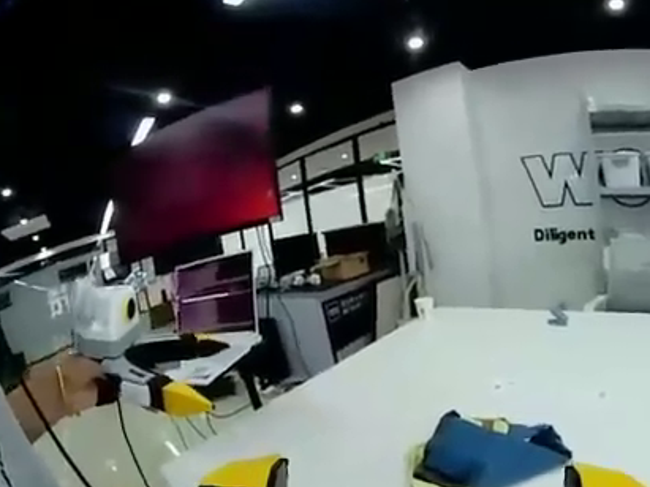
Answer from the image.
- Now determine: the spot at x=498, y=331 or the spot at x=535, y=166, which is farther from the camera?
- the spot at x=535, y=166
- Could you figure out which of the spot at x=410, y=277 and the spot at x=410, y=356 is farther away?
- the spot at x=410, y=277
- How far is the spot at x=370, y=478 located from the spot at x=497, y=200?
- 275 centimeters
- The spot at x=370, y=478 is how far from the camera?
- 42 centimeters
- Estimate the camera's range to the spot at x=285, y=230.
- 538 centimeters
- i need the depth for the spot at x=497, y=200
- 264 centimeters
